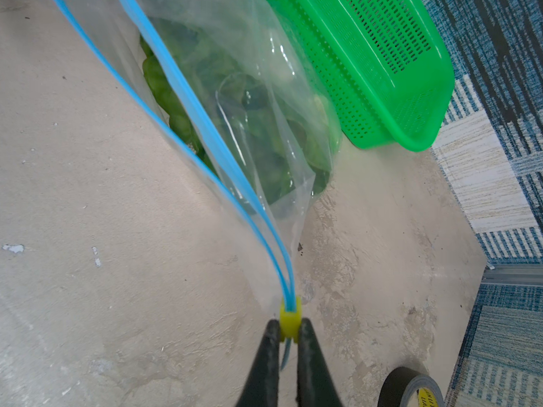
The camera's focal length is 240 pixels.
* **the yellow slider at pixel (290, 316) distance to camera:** 101 mm
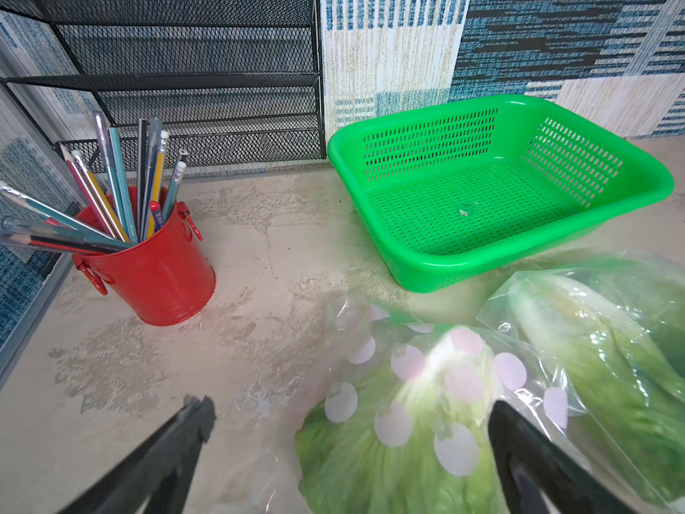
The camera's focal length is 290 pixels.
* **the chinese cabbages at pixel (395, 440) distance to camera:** 177 mm
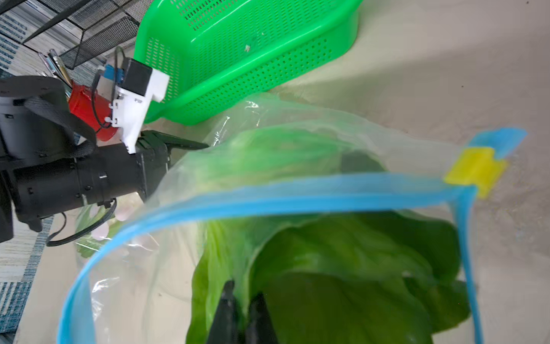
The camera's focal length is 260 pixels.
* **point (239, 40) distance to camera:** 442 mm
